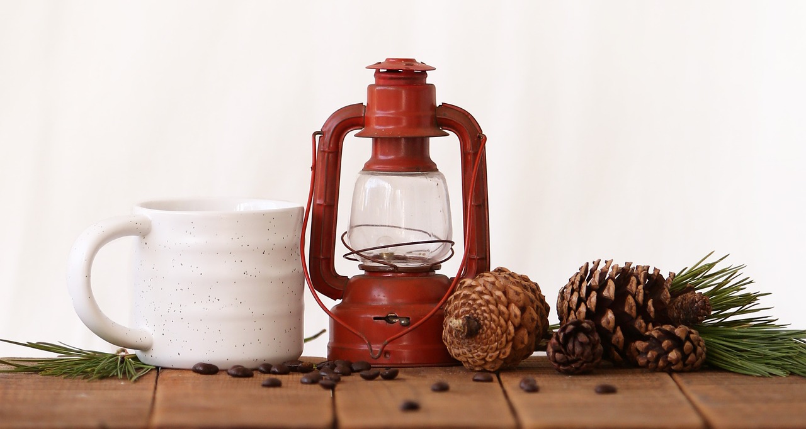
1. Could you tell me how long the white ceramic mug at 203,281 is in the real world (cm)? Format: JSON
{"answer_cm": 13.2}
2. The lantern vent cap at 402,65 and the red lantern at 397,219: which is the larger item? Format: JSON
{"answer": "red lantern"}
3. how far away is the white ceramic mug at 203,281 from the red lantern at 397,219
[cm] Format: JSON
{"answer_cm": 12.6}
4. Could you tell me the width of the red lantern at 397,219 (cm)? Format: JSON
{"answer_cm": 10.4}
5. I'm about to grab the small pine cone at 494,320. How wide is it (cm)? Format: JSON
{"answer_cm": 5.5}
